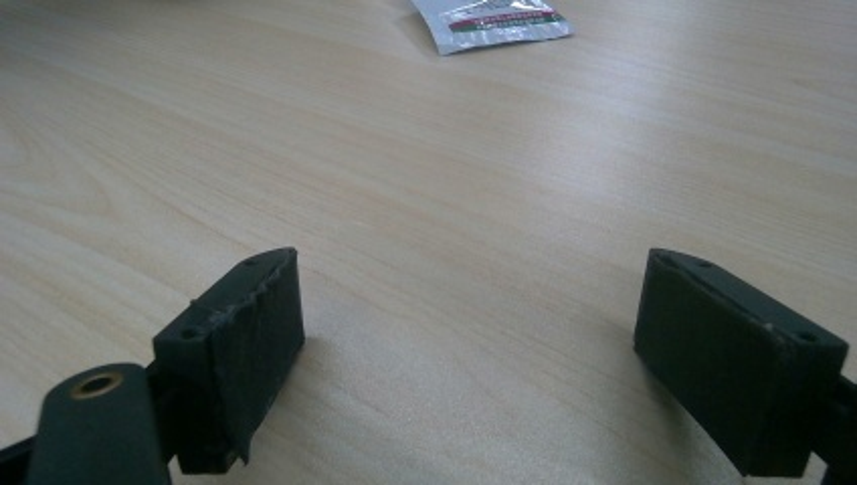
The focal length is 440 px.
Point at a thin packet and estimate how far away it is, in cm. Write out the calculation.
Location: (471, 25)
Edges: (429, 27), (570, 27)
Size in the image = 570 − 429 = 141 px
True size ≈ 7.0 cm
Distance = focal length × true size ÷ size in the image = 440 × 7.0 ÷ 141 = 21.8 cm
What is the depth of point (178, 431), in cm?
6.1
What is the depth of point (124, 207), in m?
0.133
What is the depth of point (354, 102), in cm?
17.3
